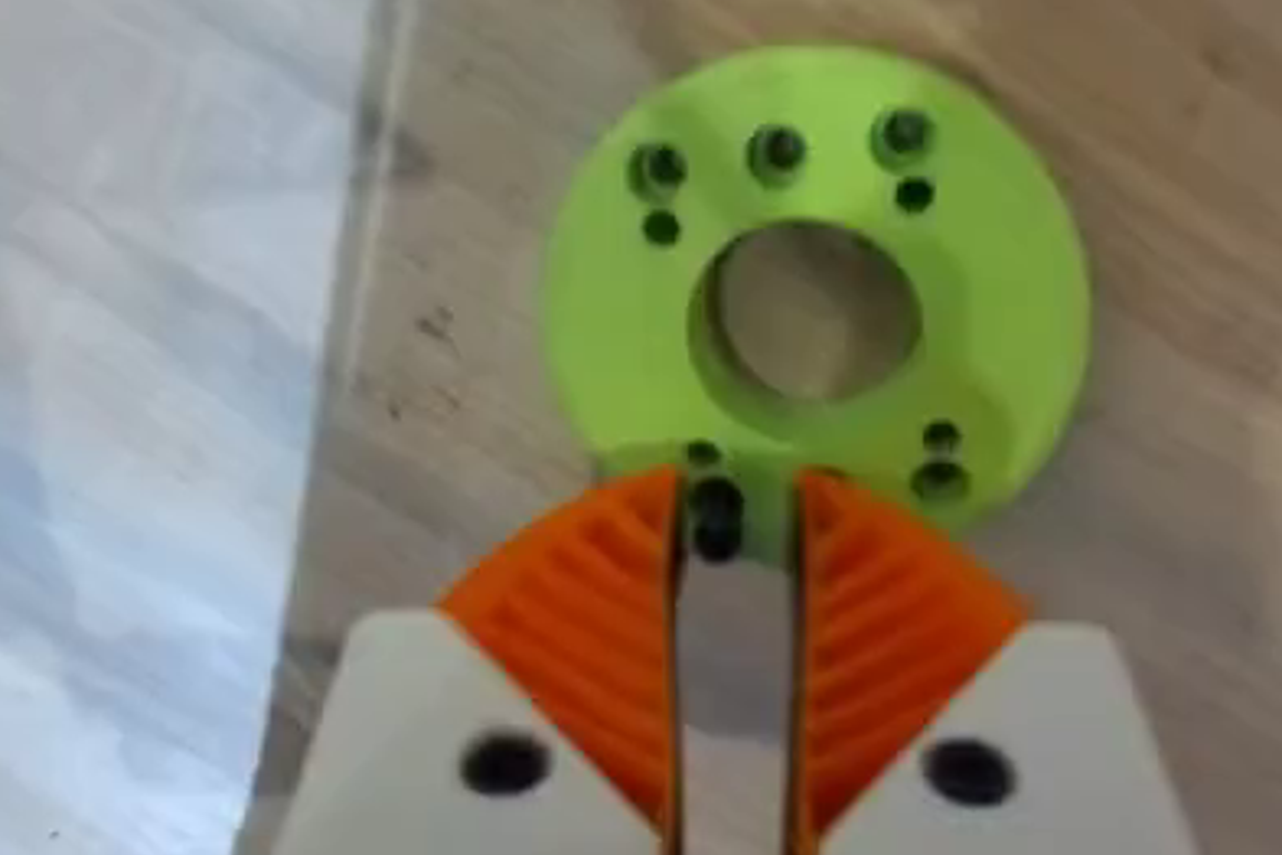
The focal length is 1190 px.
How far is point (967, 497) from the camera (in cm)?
19.9
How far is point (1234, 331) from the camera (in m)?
0.20
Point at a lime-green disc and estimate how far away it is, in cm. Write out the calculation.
Pixel: (807, 135)
Edge pixels: (549, 347), (1082, 248)
Span in the image = √((1082 - 549)² + (347 - 248)²) = 542 px
True span ≈ 8.8 cm
Depth = focal length × true span / span in the image = 1190 × 8.8 / 542 = 19.3 cm
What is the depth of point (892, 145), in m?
0.19
